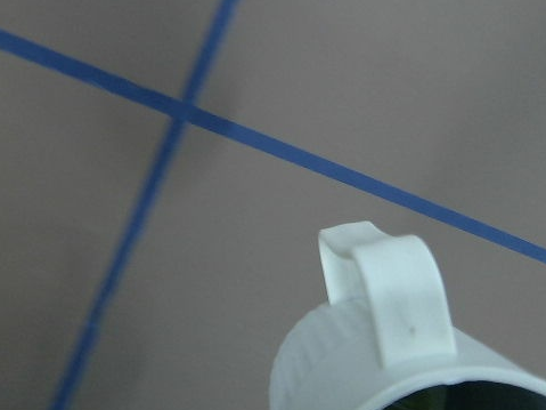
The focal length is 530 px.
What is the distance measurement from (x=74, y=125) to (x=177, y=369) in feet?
0.541

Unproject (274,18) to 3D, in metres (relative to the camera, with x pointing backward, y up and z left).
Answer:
(-0.303, 0.108, -0.001)

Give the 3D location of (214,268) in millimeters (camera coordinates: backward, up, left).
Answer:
(-330, -40, 36)

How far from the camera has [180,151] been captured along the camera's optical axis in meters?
0.305

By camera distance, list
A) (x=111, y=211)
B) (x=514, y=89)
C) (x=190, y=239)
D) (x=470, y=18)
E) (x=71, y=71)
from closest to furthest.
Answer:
(x=71, y=71), (x=111, y=211), (x=190, y=239), (x=470, y=18), (x=514, y=89)

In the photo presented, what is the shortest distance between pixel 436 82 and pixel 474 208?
9.7cm

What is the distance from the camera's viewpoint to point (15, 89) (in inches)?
10.53

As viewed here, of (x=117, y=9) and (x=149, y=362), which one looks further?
(x=149, y=362)

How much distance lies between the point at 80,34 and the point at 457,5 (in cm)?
23.3

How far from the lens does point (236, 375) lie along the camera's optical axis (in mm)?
355

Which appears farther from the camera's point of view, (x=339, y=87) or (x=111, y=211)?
(x=339, y=87)

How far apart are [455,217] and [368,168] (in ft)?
0.265

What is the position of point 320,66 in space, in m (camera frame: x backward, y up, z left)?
(-0.320, 0.084, -0.029)

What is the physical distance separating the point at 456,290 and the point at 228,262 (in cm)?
17.7

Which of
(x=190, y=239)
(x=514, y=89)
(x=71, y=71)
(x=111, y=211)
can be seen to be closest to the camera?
(x=71, y=71)

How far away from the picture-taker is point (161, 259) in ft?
1.040

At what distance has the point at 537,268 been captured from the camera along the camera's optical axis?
42.1 cm

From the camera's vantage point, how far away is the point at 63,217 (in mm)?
292

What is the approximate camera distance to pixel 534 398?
6.92 inches

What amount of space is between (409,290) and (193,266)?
20.5cm

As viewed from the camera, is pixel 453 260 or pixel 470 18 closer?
pixel 470 18

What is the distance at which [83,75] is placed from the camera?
0.277 metres

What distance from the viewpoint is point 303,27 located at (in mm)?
311
